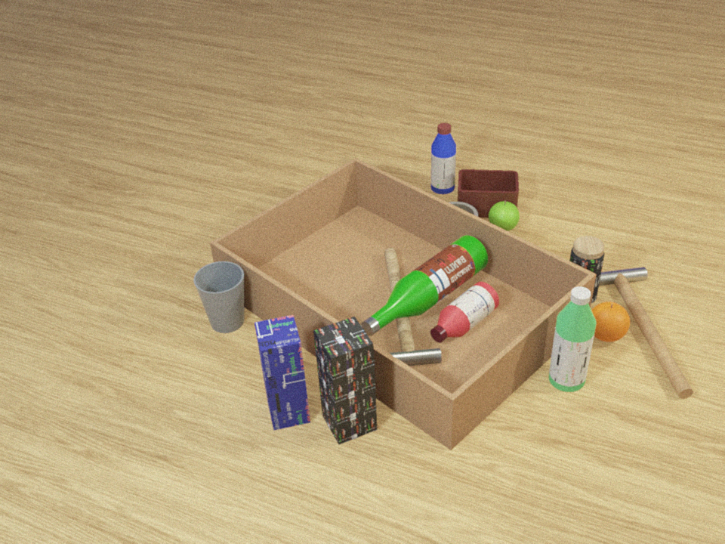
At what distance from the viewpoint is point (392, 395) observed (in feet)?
4.618

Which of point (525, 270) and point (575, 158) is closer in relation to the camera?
point (525, 270)

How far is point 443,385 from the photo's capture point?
4.807 feet

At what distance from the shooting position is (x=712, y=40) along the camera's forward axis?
8.129 ft

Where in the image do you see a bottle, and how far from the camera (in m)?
[443, 161], 1.864 m

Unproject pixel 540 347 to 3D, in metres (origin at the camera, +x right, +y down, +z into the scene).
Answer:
(0.307, 0.130, 1.452)

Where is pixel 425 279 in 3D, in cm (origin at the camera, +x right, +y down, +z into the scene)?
(11.5, 1.3, 154.2)

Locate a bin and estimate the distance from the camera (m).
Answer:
(487,184), 1.886 m

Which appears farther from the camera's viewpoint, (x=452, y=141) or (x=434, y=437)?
(x=452, y=141)

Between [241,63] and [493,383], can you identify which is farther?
[241,63]

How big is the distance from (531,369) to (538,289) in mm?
203

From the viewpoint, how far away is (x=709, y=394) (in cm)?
143.0

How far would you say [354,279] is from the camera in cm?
169.5

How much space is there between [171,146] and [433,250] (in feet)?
2.575

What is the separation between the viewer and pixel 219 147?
2119mm

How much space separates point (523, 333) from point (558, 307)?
0.303ft

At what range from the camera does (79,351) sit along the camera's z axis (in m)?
1.571

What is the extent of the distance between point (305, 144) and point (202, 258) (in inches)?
19.13

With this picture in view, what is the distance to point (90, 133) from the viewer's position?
7.222 feet
